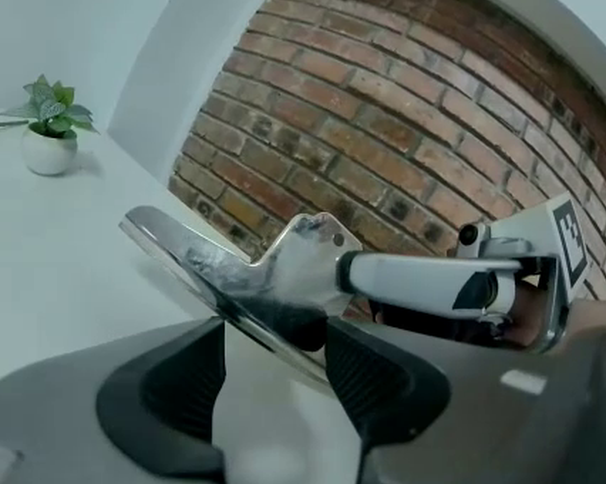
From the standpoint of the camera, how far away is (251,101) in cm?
39.7

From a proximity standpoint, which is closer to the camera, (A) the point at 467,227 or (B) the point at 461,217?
(A) the point at 467,227

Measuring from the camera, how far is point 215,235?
0.242m

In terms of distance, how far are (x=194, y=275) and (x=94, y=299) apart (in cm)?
7.8

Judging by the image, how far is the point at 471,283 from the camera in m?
0.100

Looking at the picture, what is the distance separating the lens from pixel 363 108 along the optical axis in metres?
0.359

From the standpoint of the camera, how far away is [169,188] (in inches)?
19.27

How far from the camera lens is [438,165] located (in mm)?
353

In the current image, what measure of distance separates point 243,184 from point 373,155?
0.271m

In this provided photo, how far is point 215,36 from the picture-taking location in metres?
0.322

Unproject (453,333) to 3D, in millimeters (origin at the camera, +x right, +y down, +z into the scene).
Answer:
(101, 63, 128)

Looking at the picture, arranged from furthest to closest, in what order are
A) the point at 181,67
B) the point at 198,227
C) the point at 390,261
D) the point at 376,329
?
the point at 181,67 > the point at 198,227 > the point at 390,261 > the point at 376,329

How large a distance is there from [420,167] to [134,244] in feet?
1.447

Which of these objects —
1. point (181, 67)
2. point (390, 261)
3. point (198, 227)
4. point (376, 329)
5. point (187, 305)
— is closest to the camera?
point (376, 329)

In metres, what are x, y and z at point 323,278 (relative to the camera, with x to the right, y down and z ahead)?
(0.011, 0.020, 0.117)

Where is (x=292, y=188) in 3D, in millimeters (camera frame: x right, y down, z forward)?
(-20, -107, 420)

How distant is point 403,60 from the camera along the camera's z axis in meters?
0.319

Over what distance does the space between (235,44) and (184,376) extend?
2.016 feet

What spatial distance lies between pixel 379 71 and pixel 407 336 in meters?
0.458

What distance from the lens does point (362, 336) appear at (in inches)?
3.16

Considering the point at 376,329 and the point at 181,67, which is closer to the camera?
the point at 376,329

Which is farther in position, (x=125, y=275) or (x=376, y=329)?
(x=125, y=275)

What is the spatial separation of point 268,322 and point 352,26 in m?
0.545
